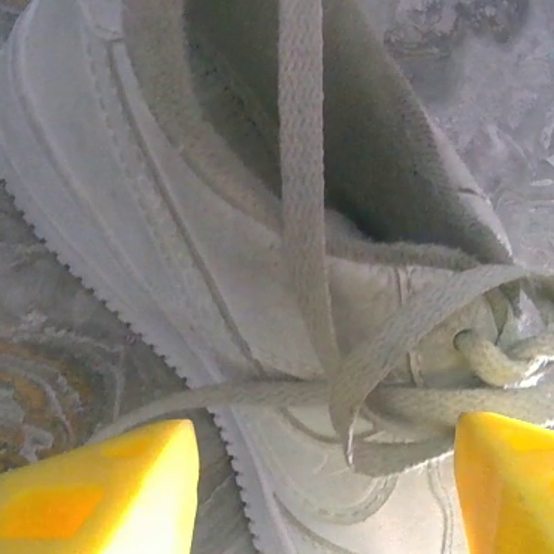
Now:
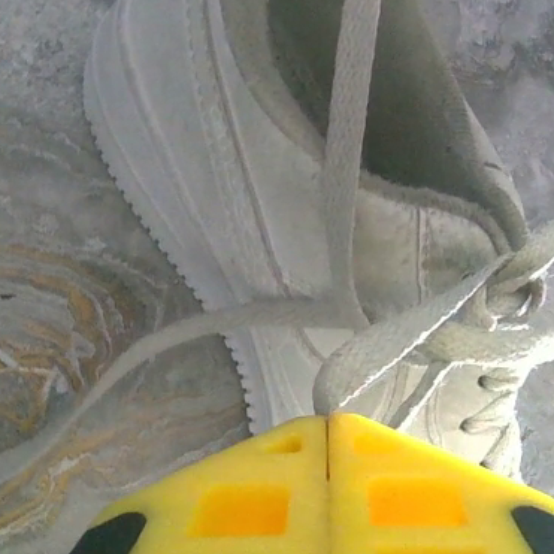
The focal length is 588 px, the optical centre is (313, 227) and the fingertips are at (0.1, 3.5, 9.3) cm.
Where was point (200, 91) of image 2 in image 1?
[123, 157]
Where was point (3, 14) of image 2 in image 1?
out of view
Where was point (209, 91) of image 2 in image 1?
[133, 158]
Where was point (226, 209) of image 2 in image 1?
[175, 281]
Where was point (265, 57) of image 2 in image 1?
[193, 113]
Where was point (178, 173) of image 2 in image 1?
[114, 239]
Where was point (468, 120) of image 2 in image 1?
[432, 136]
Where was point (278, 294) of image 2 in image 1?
[249, 369]
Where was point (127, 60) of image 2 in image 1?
[32, 114]
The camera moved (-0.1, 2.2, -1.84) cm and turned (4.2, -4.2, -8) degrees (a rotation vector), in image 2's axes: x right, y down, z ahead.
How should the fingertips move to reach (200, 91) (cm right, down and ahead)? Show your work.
Match in image 1: (123, 157)
Lens distortion: small
Corrected for the turn = (123, 157) rotated by (-4.2, 4.2, 8) degrees = (179, 179)
Disparity in y = 179 − 91 = 88 px
Pixels from centre = 179 − 227 = -48 px
Depth = (focal length × move down − pixels from centre × move ahead) / disparity = (588 × 2.2 − (-48) × (-1.84)) / 88 = (1293.6 − 88.32) / 88 = 1205.28 / 88 = 13.7 cm
Right of the camera = (x − centre x) × depth / focal length = (200 − 313) × 13.7 / 588 = -2.6 cm
Down from the camera = (y − centre y) × depth / focal length = (91 − 227) × 13.7 / 588 = -3.2 cm
Offset = (right, down, depth) − fingertips = (-2.6, -3.2, 13.7) − (0.1, 3.5, 9.3) = (-2.7, -6.7, 4.4) cm
Would closing now pinch that exact spot? no
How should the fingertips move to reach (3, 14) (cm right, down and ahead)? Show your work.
Match in image 1: out of view, so can't triangulate
Depth ≈ 18.3 cm
Right of the camera ≈ -9.8 cm
Down from the camera ≈ -6.7 cm
Offset = (right, down, depth) − fingertips = (-9.8, -6.7, 18.3) − (0.1, 3.5, 9.3) = (-9.9, -10.2, 9.0) cm
Would closing now pinch that exact spot? no
